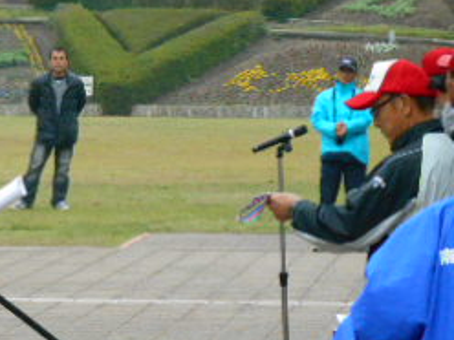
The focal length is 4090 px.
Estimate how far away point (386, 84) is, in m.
12.30
